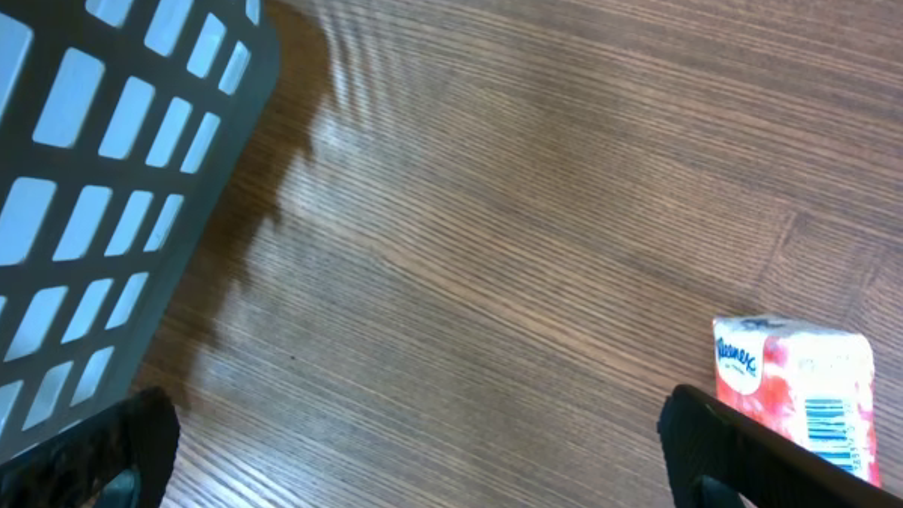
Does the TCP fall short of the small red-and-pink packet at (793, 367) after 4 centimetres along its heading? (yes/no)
yes

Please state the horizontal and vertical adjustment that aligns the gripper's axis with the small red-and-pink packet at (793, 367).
Go 12.5 centimetres right and 3.7 centimetres down.

